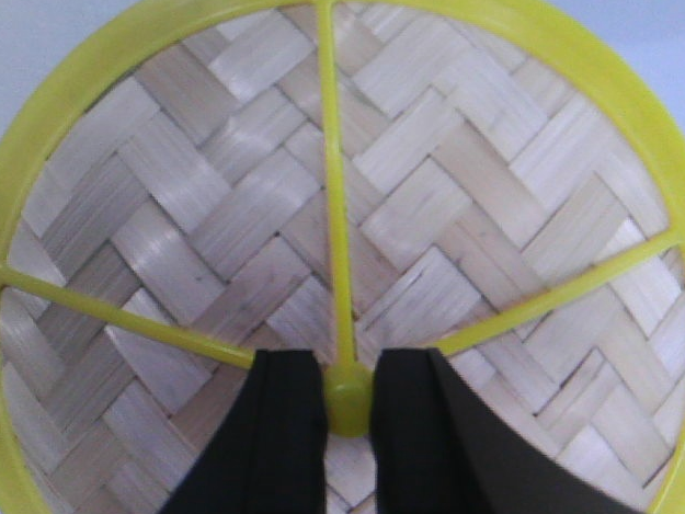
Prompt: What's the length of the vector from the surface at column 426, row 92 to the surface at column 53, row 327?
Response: Somewhere around 0.120 m.

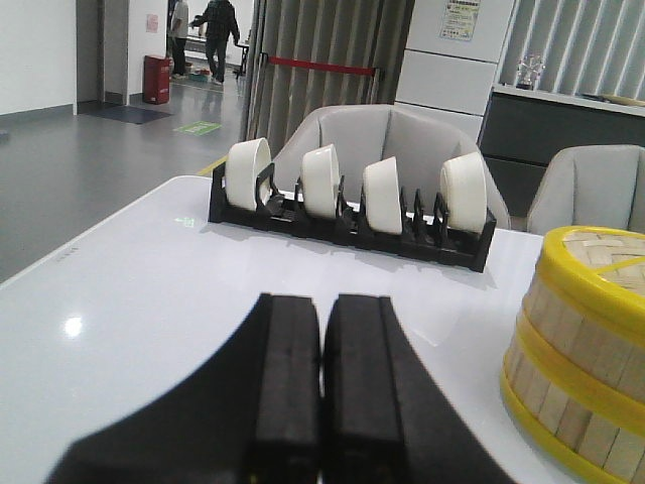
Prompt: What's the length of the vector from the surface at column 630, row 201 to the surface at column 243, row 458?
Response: Somewhere around 1.181 m.

